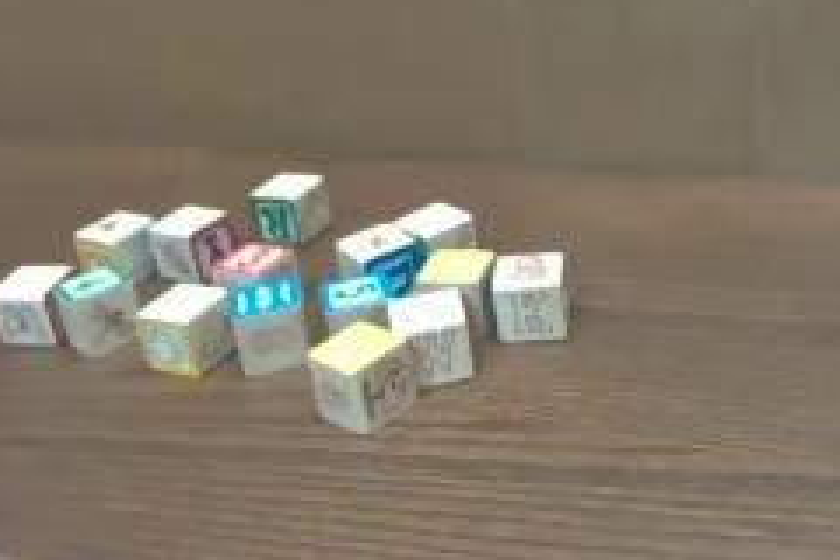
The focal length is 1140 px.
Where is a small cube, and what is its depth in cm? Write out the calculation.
Location: (358, 362)
Edge pixels: (319, 401), (409, 355)
Span in pixels = sqrt((409 - 319)^2 + (401 - 355)^2) = 101 px
Actual span ≈ 4.0 cm
Depth = focal length * actual span / span in pixels = 1140 * 4.0 / 101 = 45.1 cm
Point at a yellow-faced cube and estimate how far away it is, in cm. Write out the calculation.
Location: (187, 320)
Edge pixels: (138, 330), (229, 330)
Span in pixels = 229 - 138 = 91 px
Actual span ≈ 4.1 cm
Depth = focal length * actual span / span in pixels = 1140 * 4.1 / 91 = 51.4 cm
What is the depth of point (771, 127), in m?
0.641
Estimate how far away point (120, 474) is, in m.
0.450
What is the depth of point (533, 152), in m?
0.714
